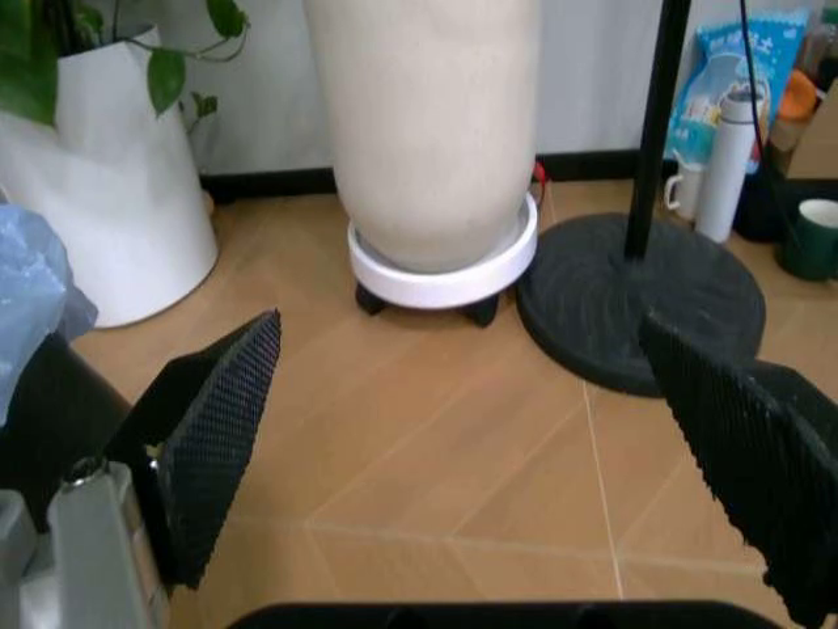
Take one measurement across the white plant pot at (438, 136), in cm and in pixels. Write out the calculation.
True size ≈ 34.6 cm
Opposite edges: (330, 136), (534, 136)
Apparent size = 534 - 330 = 204 px
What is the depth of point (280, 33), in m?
1.116
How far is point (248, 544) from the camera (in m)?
0.582
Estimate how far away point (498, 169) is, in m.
0.683
